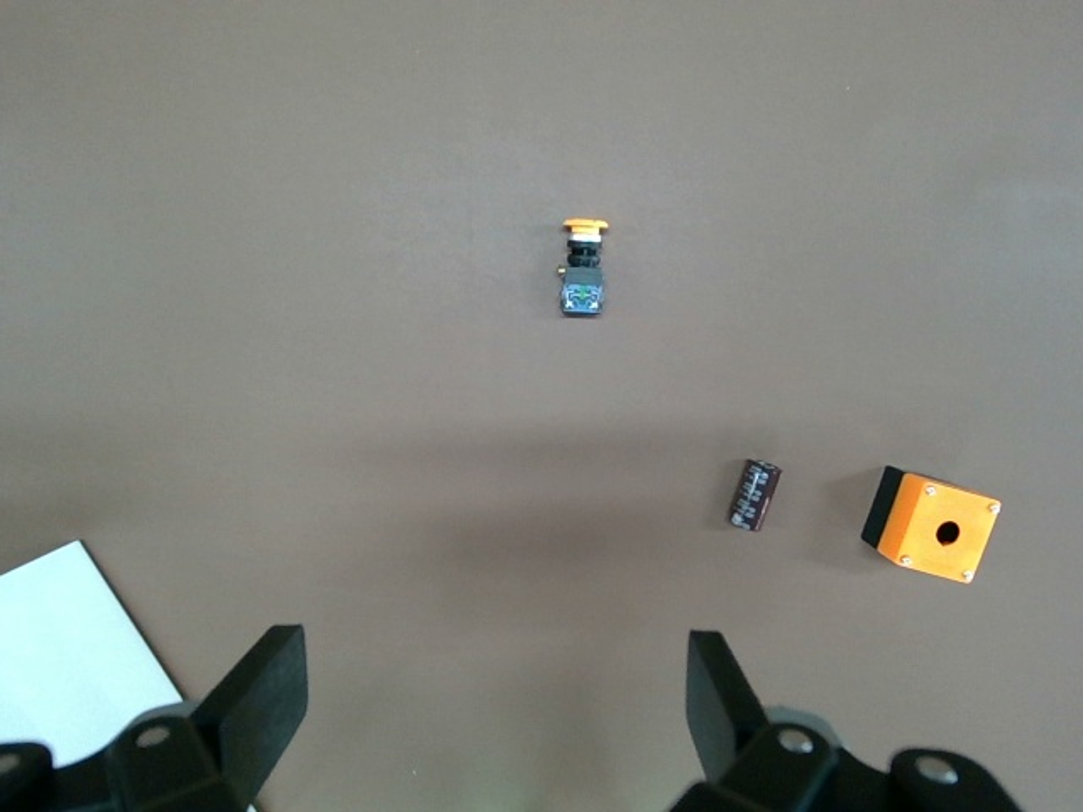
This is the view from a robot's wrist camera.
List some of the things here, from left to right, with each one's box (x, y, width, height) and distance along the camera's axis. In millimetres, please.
- white sheet: [0, 541, 181, 225], 551 mm
- black cylindrical capacitor: [731, 460, 51, 71], 587 mm
- yellow push button switch: [861, 467, 139, 117], 570 mm

